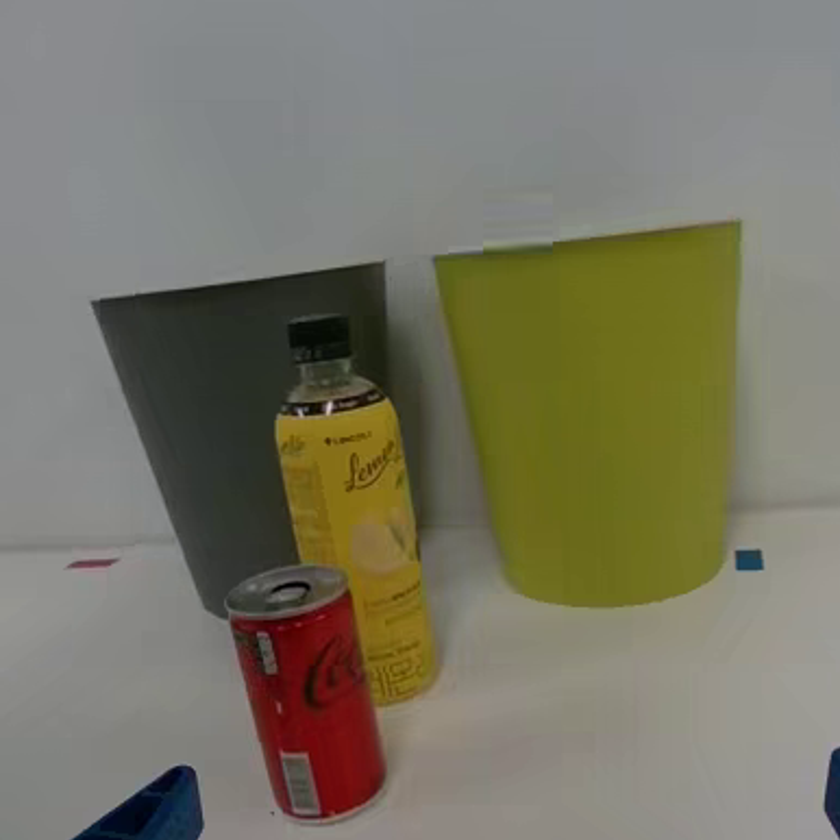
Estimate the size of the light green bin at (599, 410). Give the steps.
True size ≈ 22.7 cm
Edge pixels: (586, 239), (630, 604)
Size in the image = √((630 − 586)² + (604 − 239)²) = 368 px
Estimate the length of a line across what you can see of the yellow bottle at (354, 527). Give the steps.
True size ≈ 20.5 cm
Edge pixels: (315, 316), (388, 703)
Size in the image = √((388 − 315)² + (703 − 316)²) = 394 px
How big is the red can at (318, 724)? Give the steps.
True size ≈ 11.2 cm
Edge pixels: (280, 568), (341, 816)
Size in the image = √((341 − 280)² + (816 − 568)²) = 255 px
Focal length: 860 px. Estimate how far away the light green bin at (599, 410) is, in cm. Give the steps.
Distance = focal length × true size ÷ size in the image = 860 × 22.7 ÷ 368 = 53.0 cm
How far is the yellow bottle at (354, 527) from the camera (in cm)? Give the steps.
Distance = focal length × true size ÷ size in the image = 860 × 20.5 ÷ 394 = 44.7 cm
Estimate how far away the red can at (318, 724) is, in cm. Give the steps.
Distance = focal length × true size ÷ size in the image = 860 × 11.2 ÷ 255 = 37.8 cm
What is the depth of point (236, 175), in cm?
64.3
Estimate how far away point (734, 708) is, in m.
0.427
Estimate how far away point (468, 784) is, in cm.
39.1
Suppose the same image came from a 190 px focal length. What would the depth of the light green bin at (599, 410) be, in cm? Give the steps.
Distance = focal length × true size ÷ size in the image = 190 × 22.7 ÷ 368 = 11.7 cm
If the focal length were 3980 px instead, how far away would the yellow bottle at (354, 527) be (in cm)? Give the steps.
Distance = focal length × true size ÷ size in the image = 3980 × 20.5 ÷ 394 = 207.1 cm
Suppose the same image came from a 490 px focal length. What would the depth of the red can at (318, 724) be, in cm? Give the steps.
Distance = focal length × true size ÷ size in the image = 490 × 11.2 ÷ 255 = 21.5 cm
